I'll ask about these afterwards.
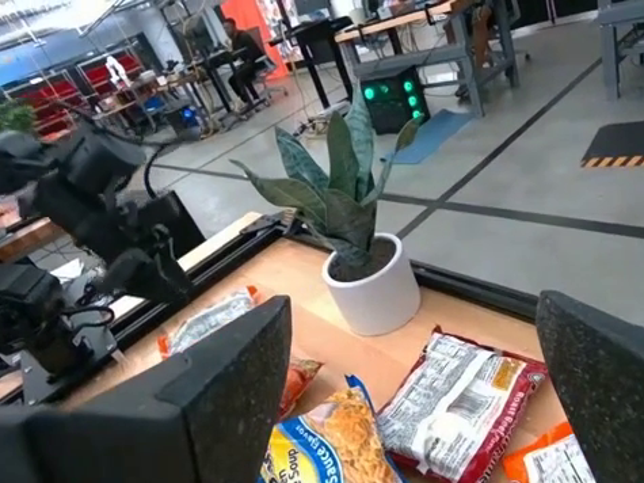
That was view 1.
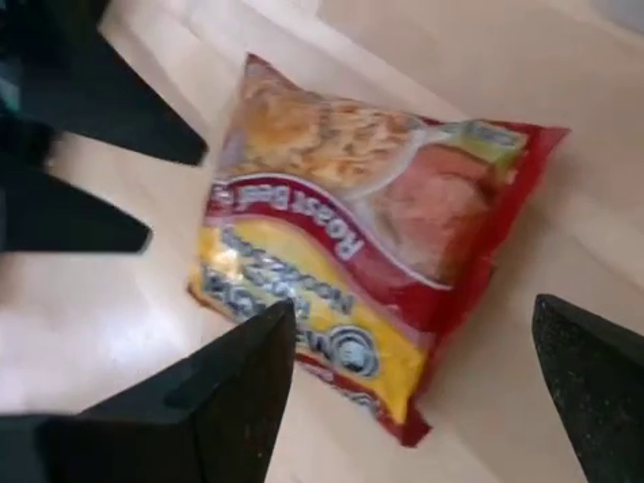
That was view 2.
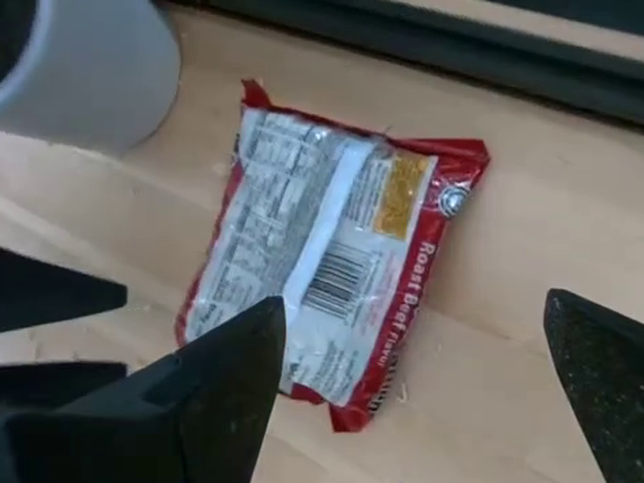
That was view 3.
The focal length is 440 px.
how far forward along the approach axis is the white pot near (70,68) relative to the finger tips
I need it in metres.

0.11m

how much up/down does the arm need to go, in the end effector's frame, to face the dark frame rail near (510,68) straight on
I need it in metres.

up by 0.06m

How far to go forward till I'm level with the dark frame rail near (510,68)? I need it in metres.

0.10m

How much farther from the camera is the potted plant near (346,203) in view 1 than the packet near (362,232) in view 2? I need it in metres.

0.26m

